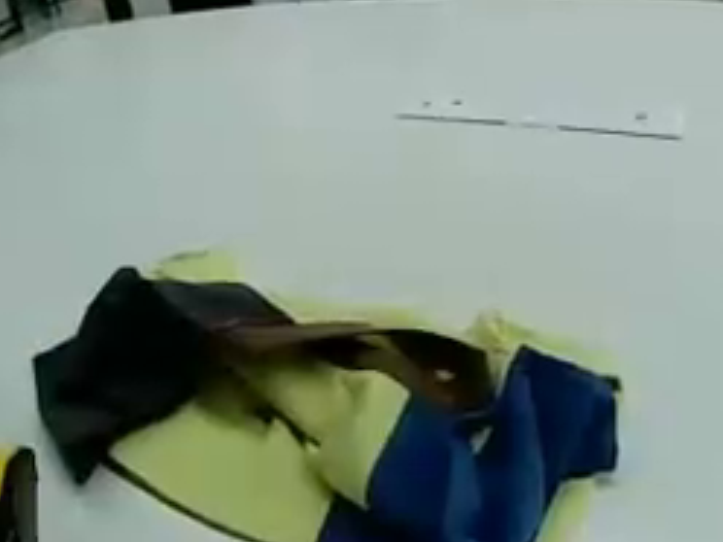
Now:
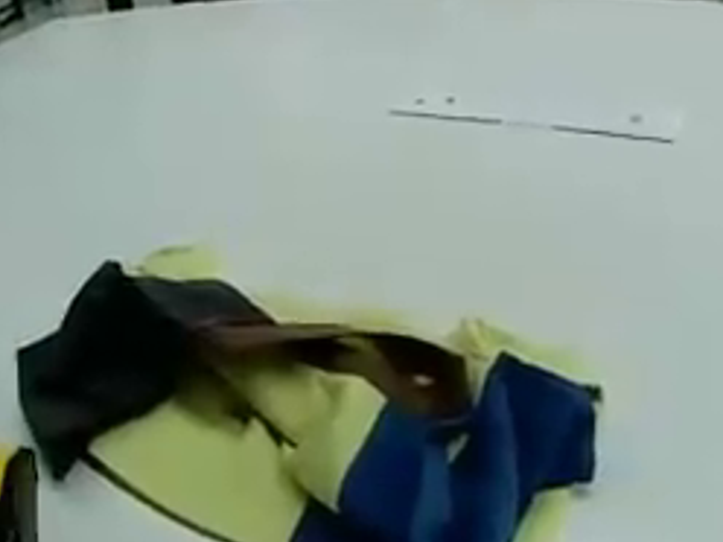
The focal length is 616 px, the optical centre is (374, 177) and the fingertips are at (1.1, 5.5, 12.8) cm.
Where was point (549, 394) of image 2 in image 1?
[570, 386]
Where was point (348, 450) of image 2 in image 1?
[373, 446]
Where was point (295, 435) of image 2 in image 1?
[318, 433]
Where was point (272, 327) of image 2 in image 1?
[292, 327]
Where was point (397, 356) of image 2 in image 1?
[418, 352]
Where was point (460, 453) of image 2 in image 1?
[484, 446]
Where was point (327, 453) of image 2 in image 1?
[352, 449]
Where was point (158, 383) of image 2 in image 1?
[178, 385]
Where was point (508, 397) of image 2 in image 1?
[531, 389]
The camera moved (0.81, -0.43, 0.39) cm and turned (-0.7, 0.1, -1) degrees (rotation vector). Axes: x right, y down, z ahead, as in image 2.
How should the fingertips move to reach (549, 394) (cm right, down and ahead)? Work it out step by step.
In image 1: (570, 386)
Lens distortion: too large to triangulate
Depth ≈ 26.1 cm
Right of the camera ≈ 8.0 cm
Down from the camera ≈ 9.9 cm
From the fingertips = (right, down, depth) - fingertips = (8.0, 9.9, 26.1) - (1.1, 5.5, 12.8) = (6.9, 4.4, 13.3) cm
Would the fingertips close on that exact spot? no
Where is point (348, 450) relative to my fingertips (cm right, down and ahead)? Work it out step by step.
In image 1: (373, 446)
Lens distortion: too large to triangulate
Depth ≈ 25.0 cm
Right of the camera ≈ -1.1 cm
Down from the camera ≈ 11.9 cm
From the fingertips = (right, down, depth) - fingertips = (-1.1, 11.9, 25.0) - (1.1, 5.5, 12.8) = (-2.2, 6.4, 12.2) cm
Would the fingertips close on that exact spot? no
